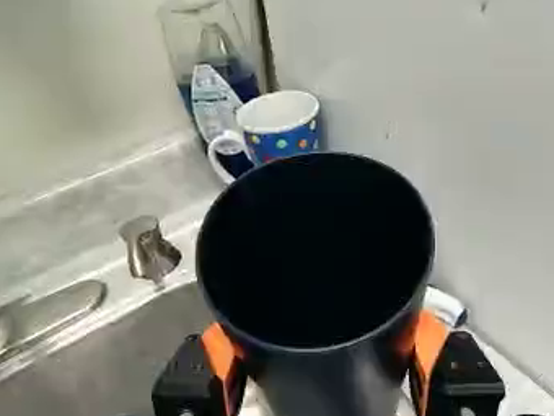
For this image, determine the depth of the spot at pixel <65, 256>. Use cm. 51.2 centimetres or so.
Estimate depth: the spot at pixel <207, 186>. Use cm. The camera is 56.4 centimetres from the spot at pixel <207, 186>.
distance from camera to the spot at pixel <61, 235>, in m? 0.501 metres, roughly.
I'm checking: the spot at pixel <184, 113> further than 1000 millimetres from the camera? No
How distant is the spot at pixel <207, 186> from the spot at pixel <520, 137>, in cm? Approximately 41.6 centimetres.
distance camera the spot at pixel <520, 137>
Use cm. 22.7 centimetres, roughly.
